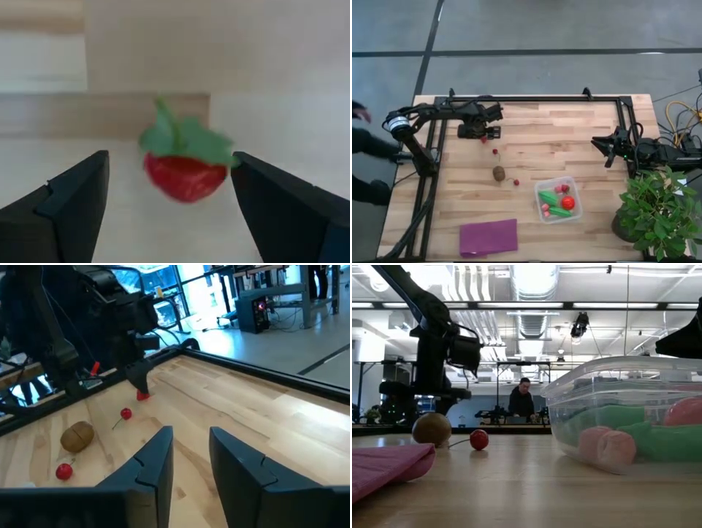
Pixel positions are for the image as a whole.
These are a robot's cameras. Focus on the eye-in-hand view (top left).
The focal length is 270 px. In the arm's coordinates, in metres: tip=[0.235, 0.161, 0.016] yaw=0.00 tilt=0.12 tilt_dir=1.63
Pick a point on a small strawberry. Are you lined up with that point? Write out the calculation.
Small strawberry: pixel (186, 167)
Spot straight below the gripper: (169, 151)
Error right in the picture ≈ 0.008 m
Error up in the picture ≈ -0.006 m
Picture right, in the arm's axes = (cos(yaw), sin(yaw)) = (cos(0.00), sin(0.00)) = (1.000, 0.000)
Picture up, in the arm's axes = (-sin(yaw), cos(yaw)) = (0.000, 1.000)
Move = error right × picture right + error up × picture up = 0.008 × (1.000, 0.000) + (-0.006) × (0.000, 1.000) = (0.008, -0.006) m
New position = tip + move = (0.235, 0.161) + (0.008, -0.006) = (0.243, 0.155) m
Distance to move = √(0.008² + (-0.006)²) = 0.010 m
Lined up (within 0.02 m)? 0.010 < 0.02, so yes
